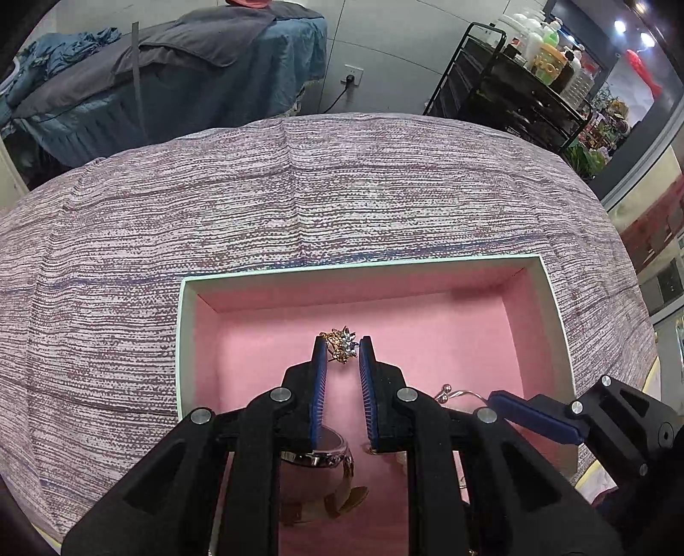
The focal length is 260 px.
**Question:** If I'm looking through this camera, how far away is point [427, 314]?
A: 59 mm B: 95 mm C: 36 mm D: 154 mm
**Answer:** D

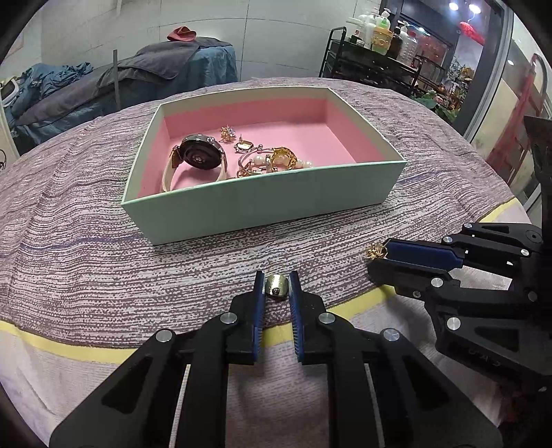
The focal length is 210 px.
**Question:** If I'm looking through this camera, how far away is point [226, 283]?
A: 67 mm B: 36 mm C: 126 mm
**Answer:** C

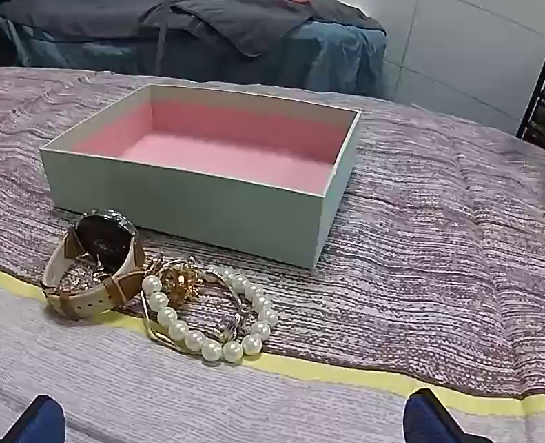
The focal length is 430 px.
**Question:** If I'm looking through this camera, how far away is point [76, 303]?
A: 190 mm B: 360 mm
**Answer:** A

